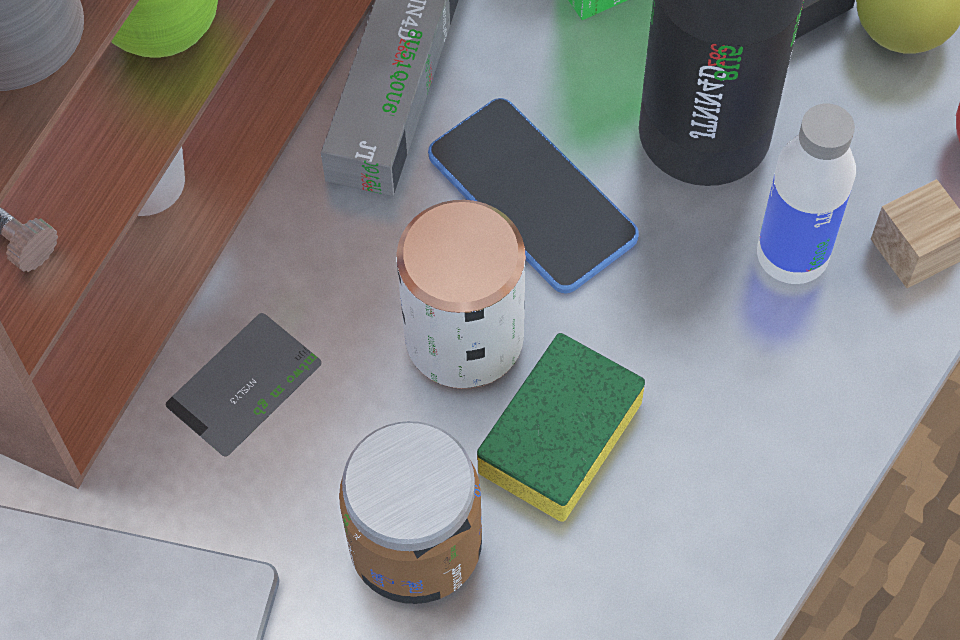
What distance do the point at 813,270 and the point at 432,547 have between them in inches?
12.59

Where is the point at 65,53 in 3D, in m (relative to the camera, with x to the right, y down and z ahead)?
(-0.204, -0.131, 0.928)

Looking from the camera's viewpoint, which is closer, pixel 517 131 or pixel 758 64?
pixel 758 64

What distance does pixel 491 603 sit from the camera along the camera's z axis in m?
1.098

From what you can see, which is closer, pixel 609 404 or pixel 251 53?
pixel 609 404

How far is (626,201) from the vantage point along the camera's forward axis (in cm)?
122.2

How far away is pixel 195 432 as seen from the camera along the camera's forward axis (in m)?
1.150

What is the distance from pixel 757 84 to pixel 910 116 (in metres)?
0.168

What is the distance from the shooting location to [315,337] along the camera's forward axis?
1179 mm

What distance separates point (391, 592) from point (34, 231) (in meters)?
0.286

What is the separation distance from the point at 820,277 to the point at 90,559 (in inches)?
19.00

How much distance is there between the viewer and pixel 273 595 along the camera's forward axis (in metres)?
1.093

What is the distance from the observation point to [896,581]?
1740 millimetres

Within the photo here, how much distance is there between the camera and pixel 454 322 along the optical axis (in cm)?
107.8

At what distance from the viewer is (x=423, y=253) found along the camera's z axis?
1.080 m

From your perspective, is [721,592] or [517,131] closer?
[721,592]

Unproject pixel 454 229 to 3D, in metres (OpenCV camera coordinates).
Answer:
(-0.015, -0.052, 1.087)

